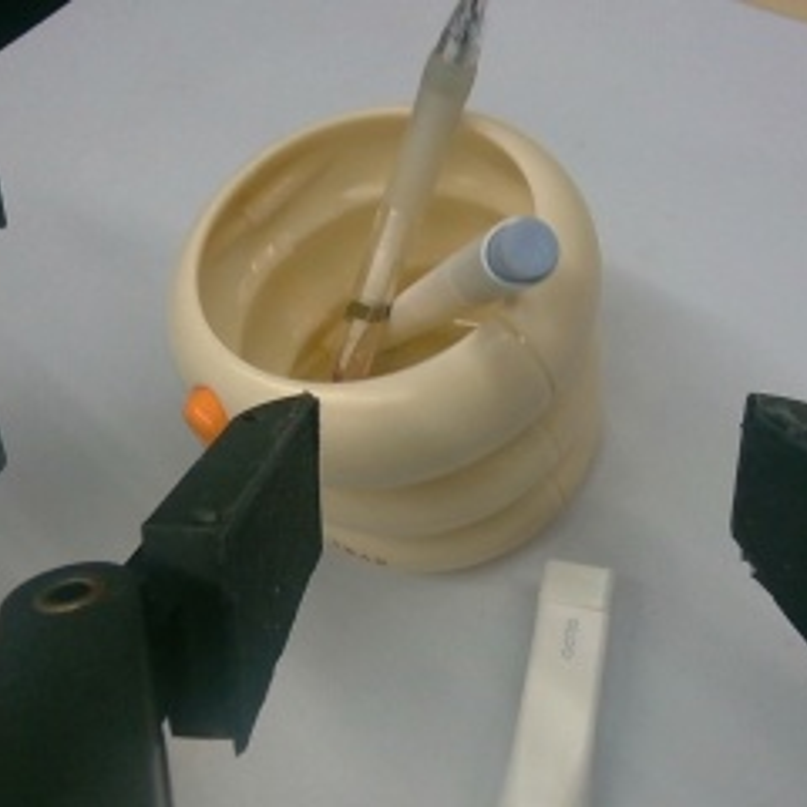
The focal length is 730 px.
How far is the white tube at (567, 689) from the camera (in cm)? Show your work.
Real size ≈ 1.8 cm
Opposite edges: (524, 682), (597, 694)
Size in the image = √((597 - 524)² + (694 - 682)²) = 74 px
Distance from the camera = focal length · real size / size in the image = 730 · 1.8 / 74 = 17.8 cm
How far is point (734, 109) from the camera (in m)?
0.29
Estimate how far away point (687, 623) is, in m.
0.20
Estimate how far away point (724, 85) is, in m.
0.30
